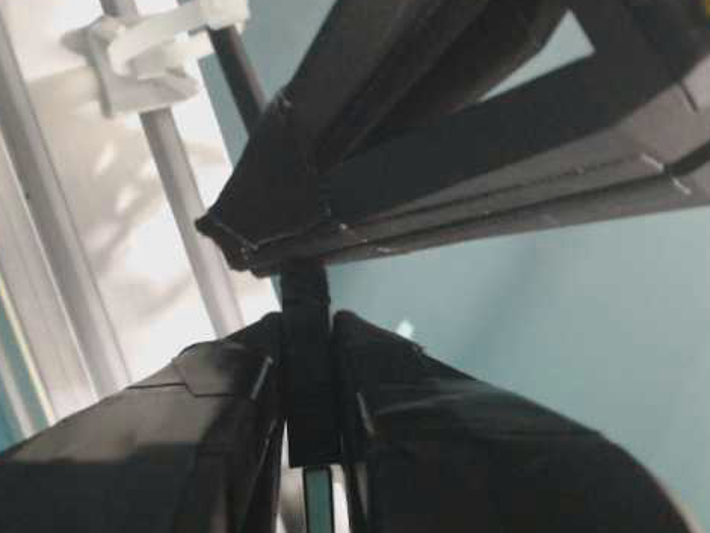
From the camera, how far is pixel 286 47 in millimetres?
262

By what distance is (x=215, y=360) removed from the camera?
0.425 feet

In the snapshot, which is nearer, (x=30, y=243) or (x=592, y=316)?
(x=30, y=243)

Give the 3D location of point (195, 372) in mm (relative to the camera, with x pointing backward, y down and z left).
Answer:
(-123, 14, 20)

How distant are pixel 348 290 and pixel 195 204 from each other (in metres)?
0.069

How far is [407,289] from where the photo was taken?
279 mm

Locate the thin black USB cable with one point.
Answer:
(307,331)

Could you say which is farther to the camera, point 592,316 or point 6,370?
point 592,316

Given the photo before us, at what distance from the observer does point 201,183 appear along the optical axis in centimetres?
21.0

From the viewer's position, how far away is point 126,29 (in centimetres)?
18.7

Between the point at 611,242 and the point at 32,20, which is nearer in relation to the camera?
the point at 32,20

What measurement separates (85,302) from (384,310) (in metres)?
0.103

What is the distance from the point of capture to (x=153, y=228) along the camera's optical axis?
202 mm

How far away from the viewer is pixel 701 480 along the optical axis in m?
0.348

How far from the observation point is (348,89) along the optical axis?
0.136 meters

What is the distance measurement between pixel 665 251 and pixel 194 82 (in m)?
0.211

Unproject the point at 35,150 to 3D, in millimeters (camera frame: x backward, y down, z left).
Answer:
(-188, -23, 63)

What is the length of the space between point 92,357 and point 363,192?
0.081 meters
